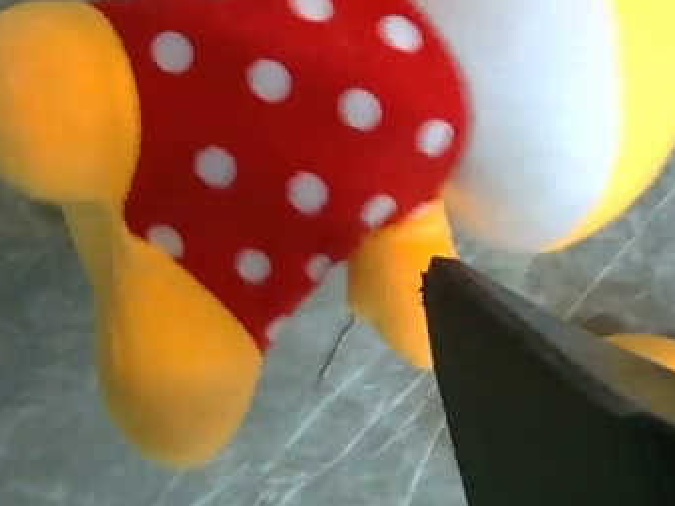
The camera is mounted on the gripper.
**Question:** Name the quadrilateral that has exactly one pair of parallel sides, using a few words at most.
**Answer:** A trapezoid (or trapezium).

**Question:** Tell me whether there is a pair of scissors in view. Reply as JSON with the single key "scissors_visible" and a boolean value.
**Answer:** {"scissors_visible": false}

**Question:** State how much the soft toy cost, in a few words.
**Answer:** Can't tell from the photo.

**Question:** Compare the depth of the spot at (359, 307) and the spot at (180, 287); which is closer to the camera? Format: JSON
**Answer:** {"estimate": "spot at (180, 287)"}

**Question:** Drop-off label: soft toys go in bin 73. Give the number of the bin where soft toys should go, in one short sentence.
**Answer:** Soft toys should go in bin 73.

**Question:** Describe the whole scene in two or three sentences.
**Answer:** A soft toy with yellow-orange limbs and a red body covered in white dots lies on a grey surface with pale, marble-like streaks. Part of a white and yellow rounded shape is at the top right. A dark, pointed object, likely part of the gripper, reaches in from the lower right.

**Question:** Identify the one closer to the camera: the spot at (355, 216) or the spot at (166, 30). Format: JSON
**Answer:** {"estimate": "spot at (166, 30)"}

